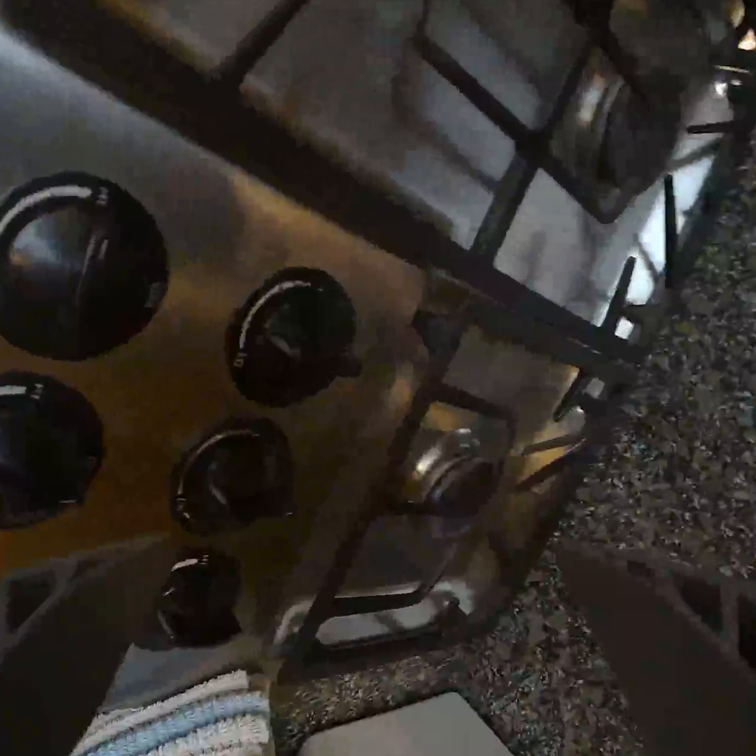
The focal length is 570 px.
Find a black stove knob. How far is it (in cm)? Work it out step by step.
Position in the image: (68, 258)
Endpoints: (43, 179), (94, 355)
Apparent size = sqrt((94 - 43)^2 + (355 - 179)^2) = 183 px
Real size: about 6.6 cm
Distance from the camera = focal length * real size / apparent size = 570 * 6.6 / 183 = 20.6 cm
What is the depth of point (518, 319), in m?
0.33
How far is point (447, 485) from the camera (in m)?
0.39
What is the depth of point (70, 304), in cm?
19.8
